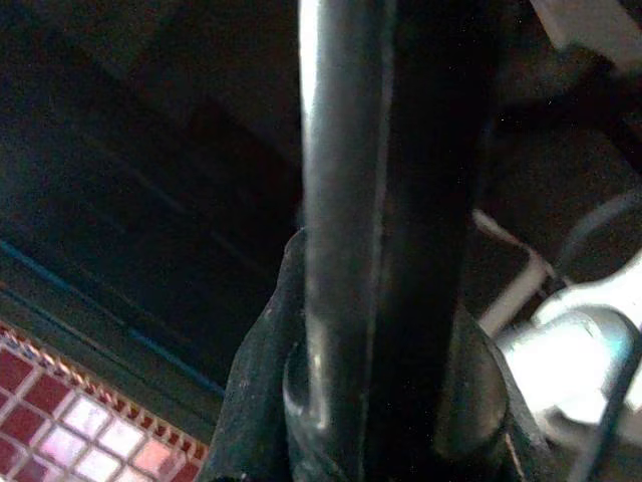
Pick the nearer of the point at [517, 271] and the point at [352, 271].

The point at [352, 271].

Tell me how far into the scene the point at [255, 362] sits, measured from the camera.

About 6.3 centimetres.

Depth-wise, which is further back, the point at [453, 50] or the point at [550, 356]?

The point at [550, 356].

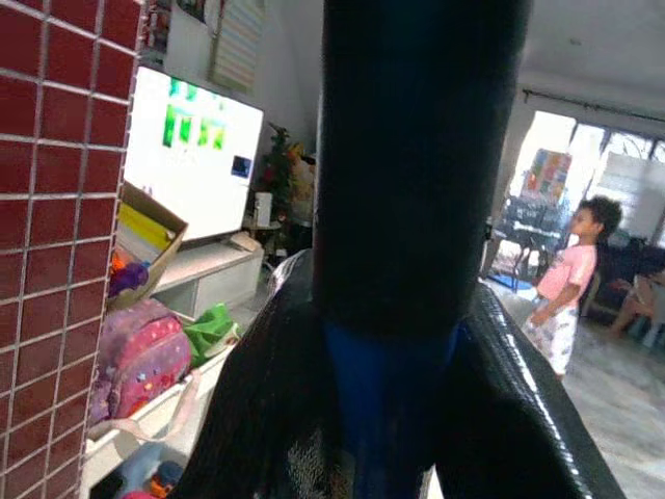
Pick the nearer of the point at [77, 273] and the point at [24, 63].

The point at [24, 63].

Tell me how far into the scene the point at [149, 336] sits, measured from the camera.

About 81.3 centimetres.

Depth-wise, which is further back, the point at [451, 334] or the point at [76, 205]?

The point at [76, 205].

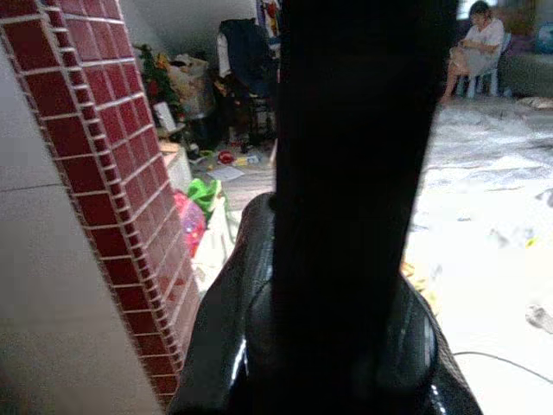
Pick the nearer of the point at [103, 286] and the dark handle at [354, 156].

The dark handle at [354, 156].

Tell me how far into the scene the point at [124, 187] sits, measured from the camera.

About 47.9 centimetres.

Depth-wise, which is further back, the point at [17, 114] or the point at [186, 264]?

The point at [186, 264].

